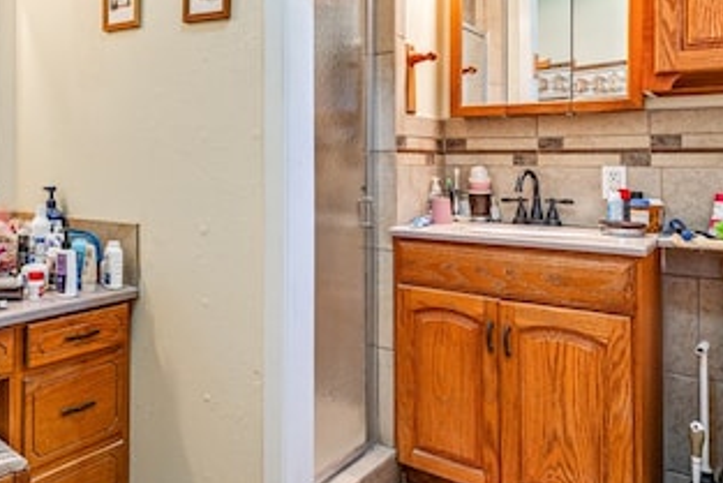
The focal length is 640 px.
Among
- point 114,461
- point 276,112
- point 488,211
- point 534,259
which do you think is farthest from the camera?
point 488,211

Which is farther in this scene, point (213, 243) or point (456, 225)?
point (456, 225)

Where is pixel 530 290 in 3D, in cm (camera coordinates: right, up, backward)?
(52, -14, -230)

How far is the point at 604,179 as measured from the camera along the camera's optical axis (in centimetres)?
265

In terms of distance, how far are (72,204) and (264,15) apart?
96 centimetres

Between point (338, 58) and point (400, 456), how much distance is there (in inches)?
59.0

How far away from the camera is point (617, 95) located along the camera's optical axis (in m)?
2.60

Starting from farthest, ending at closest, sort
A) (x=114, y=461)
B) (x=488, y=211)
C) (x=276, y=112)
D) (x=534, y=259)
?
(x=488, y=211) > (x=534, y=259) > (x=114, y=461) > (x=276, y=112)

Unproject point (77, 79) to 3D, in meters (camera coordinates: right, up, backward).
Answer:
(-0.95, 0.54, -1.96)

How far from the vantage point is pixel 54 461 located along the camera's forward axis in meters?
1.74

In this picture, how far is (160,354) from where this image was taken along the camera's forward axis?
190 cm

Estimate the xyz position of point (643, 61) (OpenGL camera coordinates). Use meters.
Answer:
(0.96, 0.65, -2.45)

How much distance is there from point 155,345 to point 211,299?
0.90ft

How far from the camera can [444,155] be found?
9.73 ft

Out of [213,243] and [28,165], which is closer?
[213,243]

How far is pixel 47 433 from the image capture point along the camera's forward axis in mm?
1704

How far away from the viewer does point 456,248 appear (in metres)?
2.41

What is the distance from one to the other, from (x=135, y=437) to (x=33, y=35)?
1.42 m

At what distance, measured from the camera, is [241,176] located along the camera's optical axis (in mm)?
1698

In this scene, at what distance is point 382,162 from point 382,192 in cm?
12

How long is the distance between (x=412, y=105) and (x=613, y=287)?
3.22 ft

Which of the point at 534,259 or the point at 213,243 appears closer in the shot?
the point at 213,243

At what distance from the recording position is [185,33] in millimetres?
1727
